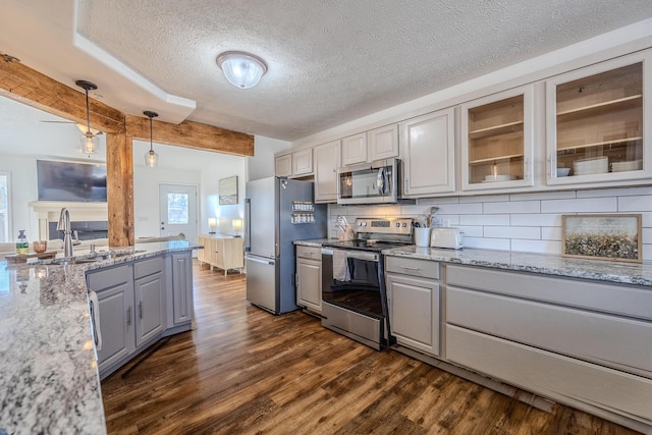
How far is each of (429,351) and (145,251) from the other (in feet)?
8.36

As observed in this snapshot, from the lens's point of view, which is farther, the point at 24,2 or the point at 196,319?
the point at 196,319

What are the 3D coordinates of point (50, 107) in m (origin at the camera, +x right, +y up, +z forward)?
(-2.12, 0.85, 2.22)

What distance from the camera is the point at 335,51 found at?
6.59ft

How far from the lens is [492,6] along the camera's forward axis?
5.23ft

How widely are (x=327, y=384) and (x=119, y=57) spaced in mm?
2717

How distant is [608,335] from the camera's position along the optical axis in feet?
5.09

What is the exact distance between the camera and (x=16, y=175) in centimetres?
541

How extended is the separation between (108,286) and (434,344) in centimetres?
244

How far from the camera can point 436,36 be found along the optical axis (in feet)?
6.05

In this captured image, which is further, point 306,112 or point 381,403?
point 306,112

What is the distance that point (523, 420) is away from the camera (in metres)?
1.67

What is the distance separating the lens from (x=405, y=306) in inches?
93.7

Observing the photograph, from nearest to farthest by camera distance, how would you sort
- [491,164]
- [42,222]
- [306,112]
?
[491,164], [306,112], [42,222]

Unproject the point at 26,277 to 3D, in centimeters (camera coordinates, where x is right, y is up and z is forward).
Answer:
(-159, -32, 153)

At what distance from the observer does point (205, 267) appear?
6480mm

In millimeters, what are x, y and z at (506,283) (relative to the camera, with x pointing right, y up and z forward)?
(1166, -427, 1863)

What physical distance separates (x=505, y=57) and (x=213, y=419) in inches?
122

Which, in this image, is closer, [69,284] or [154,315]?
[69,284]

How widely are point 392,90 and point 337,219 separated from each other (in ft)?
5.39

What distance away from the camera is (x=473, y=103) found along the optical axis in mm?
2264

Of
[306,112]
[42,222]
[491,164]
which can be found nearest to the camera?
[491,164]

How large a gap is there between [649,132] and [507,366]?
1591mm
